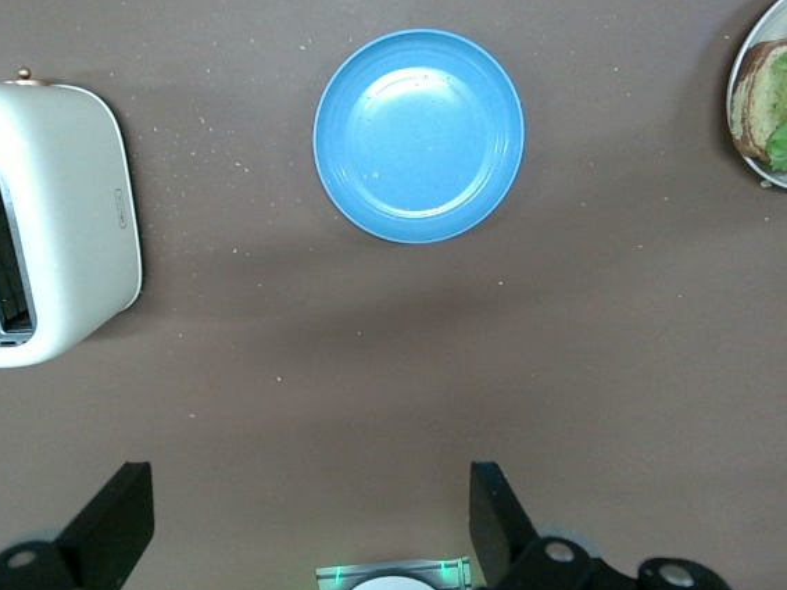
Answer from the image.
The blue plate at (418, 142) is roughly 199 mm across.
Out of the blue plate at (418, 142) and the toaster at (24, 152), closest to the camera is the toaster.
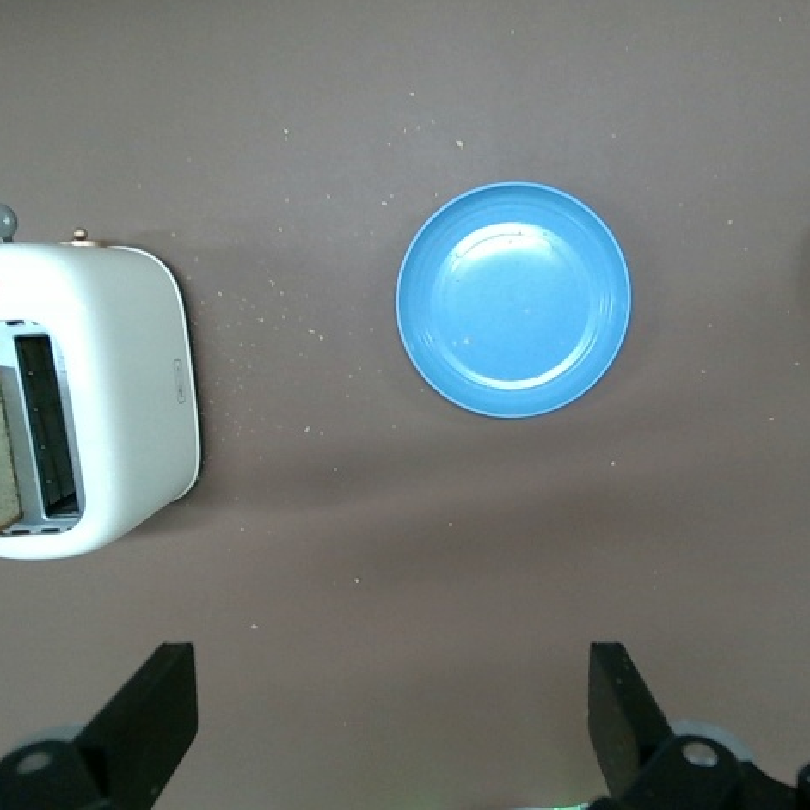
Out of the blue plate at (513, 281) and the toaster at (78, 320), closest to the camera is the toaster.
